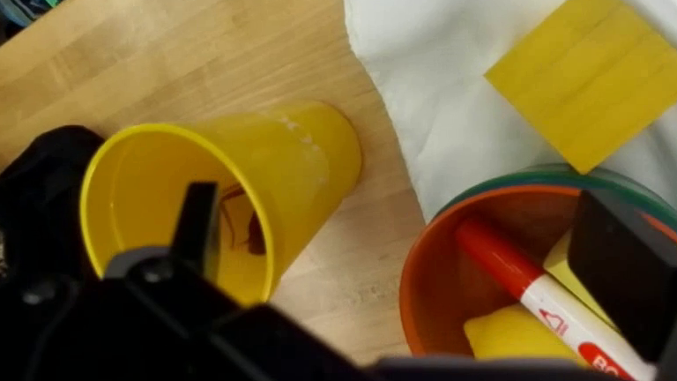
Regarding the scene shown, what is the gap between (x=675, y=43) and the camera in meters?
0.26

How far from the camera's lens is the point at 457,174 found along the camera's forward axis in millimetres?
316

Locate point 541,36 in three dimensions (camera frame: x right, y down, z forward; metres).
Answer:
(0.072, -0.055, 0.234)

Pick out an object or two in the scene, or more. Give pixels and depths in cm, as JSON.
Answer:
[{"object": "yellow cup", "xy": [294, 175], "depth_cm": 25.0}, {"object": "yellow block", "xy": [594, 74], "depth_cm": 23.1}, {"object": "red-and-white marker", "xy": [568, 309], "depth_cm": 25.6}, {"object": "orange bowl", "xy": [418, 272], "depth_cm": 27.8}]

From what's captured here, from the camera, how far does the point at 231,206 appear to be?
0.32 m

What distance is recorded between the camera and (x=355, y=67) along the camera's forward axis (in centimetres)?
32.2

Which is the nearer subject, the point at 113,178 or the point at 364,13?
the point at 113,178

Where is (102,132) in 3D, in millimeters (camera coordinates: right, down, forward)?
(-150, -36, 398)

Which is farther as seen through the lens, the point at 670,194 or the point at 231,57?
the point at 231,57

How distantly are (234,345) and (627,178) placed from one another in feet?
0.74

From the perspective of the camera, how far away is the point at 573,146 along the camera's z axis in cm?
23.5

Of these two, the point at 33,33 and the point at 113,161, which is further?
the point at 33,33

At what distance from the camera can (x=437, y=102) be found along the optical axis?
1.013ft

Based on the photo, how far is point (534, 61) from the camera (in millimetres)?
236

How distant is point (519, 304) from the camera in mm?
283

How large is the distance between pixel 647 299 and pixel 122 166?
0.19 meters

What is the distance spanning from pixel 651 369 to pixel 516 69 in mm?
114

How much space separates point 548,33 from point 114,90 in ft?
0.86
